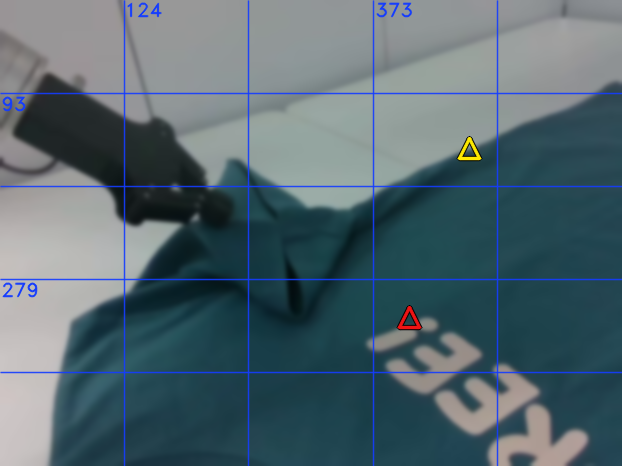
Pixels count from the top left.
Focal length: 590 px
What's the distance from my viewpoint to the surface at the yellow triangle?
0.64m
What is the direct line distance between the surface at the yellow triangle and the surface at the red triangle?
0.30m
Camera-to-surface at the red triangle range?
0.40m
